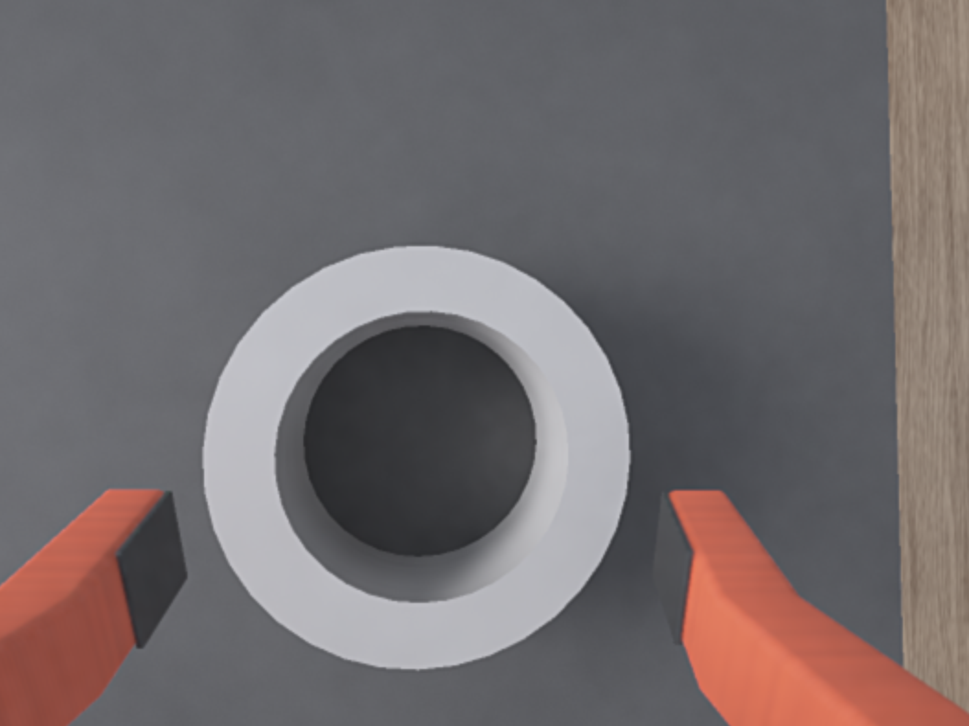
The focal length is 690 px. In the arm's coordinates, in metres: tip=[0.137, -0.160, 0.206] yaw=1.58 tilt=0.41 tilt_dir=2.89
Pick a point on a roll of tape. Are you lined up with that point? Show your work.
Roll of tape: pixel (364, 579)
Going straight down, the gripper lands at: (416, 451)
Error right in the image ≈ -0.013 m
Error up in the image ≈ -0.031 m
Image right, in the arm's axes = (cos(yaw), sin(yaw)) = (cos(1.58), sin(1.58)) = (-0.009, 1.000)
Image up, in the arm's axes = (-sin(yaw), cos(yaw)) = (-1.000, -0.009)
Move = error right × image right + error up × image up = -0.013 × (-0.009, 1.000) + (-0.031) × (-1.000, -0.009) = (0.031, -0.013) m
Goal = tip + move = (0.137, -0.160) + (0.031, -0.013) = (0.168, -0.173) m
Distance to move = √(0.031² + (-0.013)²) = 0.034 m
Lined up (within 0.02 m)? 0.034 ≥ 0.02, so no
